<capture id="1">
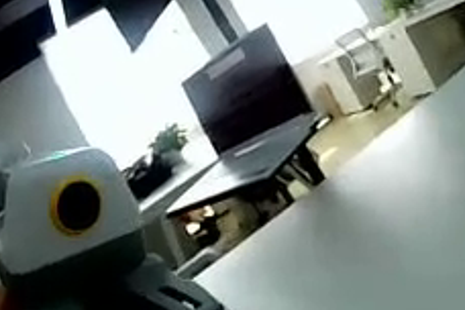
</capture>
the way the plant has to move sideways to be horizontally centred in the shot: left.
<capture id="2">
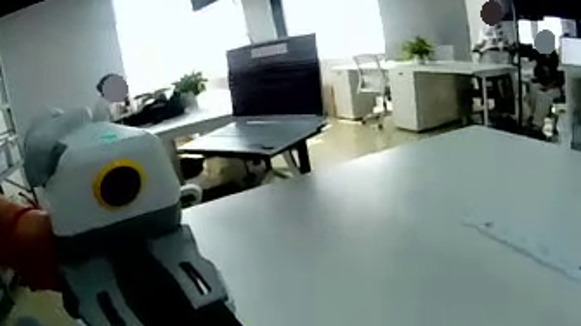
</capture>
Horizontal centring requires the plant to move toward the right.
